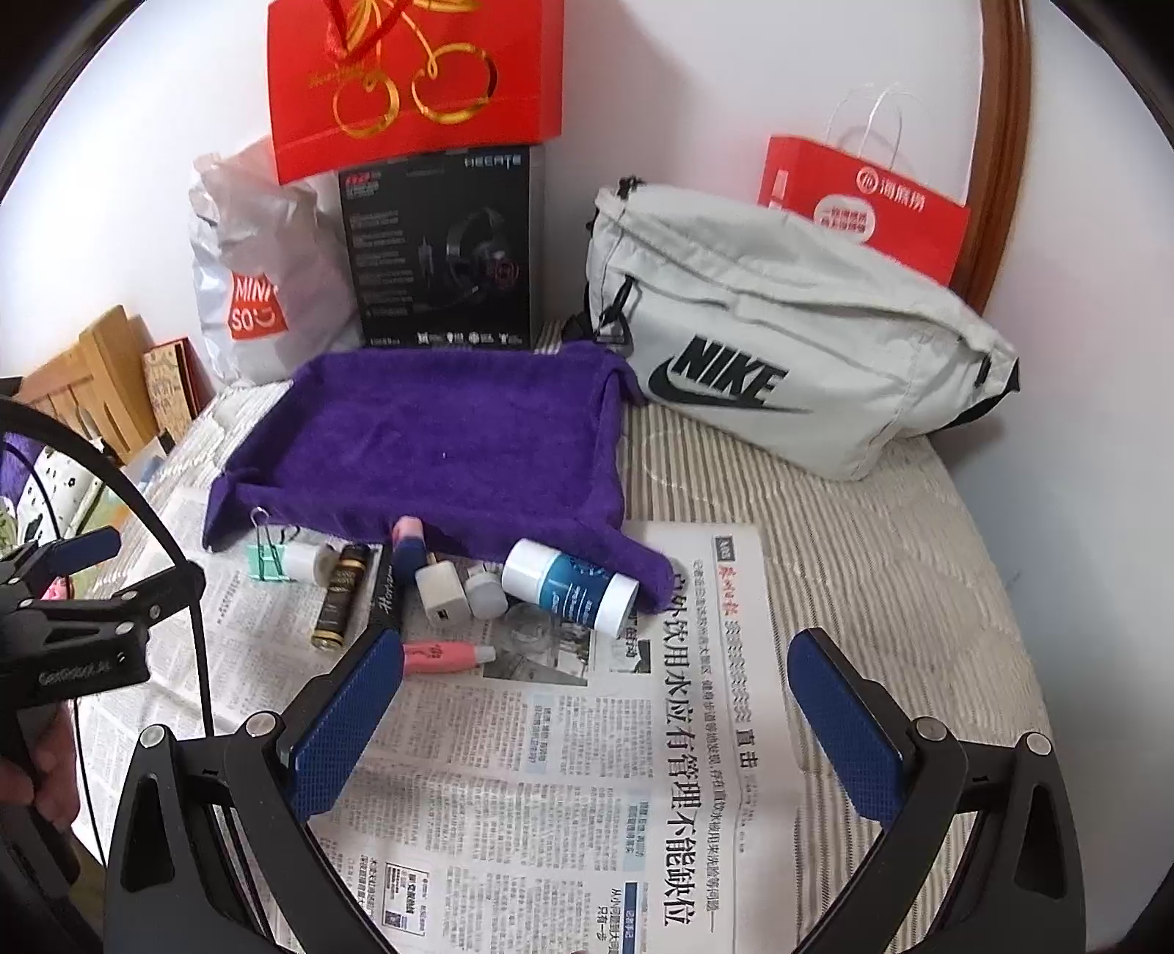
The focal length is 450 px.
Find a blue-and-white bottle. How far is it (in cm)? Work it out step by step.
Pixel: (577, 585)
Opposite edges: (503, 563), (633, 613)
Apparent span = √((633 - 503)² + (613 - 563)²) = 139 px
Real span ≈ 7.9 cm
Depth = focal length · real span / apparent span = 450 · 7.9 / 139 = 25.6 cm
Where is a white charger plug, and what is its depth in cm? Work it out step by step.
Pixel: (439, 593)
Opposite edges: (430, 563), (452, 621)
Apparent span = √((452 - 430)² + (621 - 563)²) = 62 px
Real span ≈ 3.6 cm
Depth = focal length · real span / apparent span = 450 · 3.6 / 62 = 26.1 cm
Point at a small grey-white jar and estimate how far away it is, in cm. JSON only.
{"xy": [485, 593], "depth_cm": 25.6}
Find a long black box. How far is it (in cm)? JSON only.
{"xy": [386, 591], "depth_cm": 25.9}
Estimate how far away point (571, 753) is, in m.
0.208
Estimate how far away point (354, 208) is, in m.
0.346
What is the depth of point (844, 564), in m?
0.303
